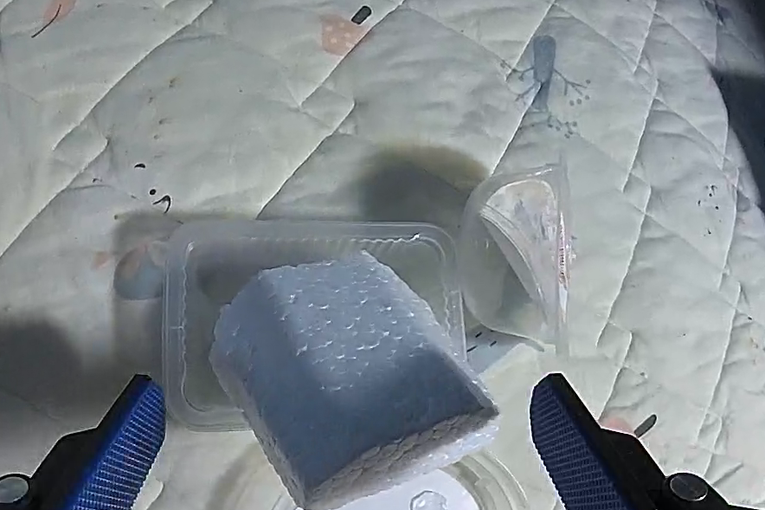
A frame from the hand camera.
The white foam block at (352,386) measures 5.2 centimeters across.
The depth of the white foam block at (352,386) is 11.6 centimeters.
